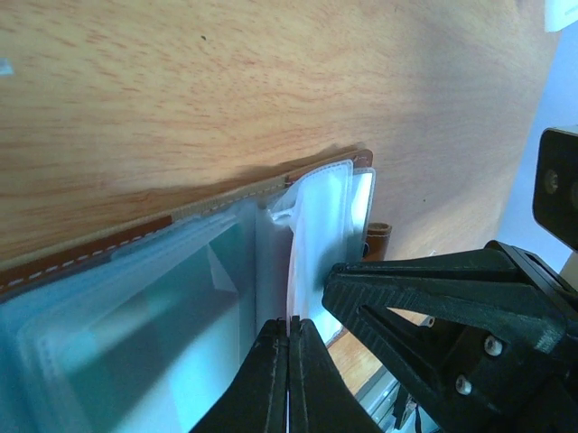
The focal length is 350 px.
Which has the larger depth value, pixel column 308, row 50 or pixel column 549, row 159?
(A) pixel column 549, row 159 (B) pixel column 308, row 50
A
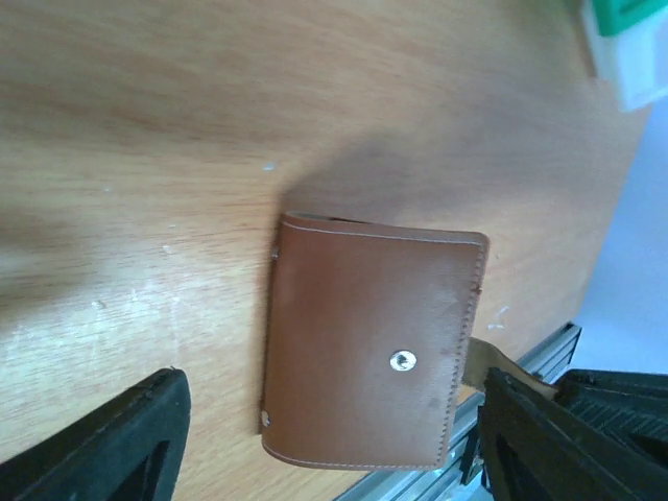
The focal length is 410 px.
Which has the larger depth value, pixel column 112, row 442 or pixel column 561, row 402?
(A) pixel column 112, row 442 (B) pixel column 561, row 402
B
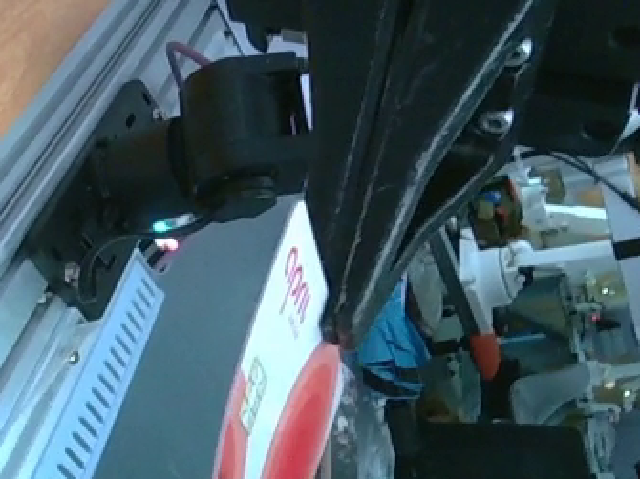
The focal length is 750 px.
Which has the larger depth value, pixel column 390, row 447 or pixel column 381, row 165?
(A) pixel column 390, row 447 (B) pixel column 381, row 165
A
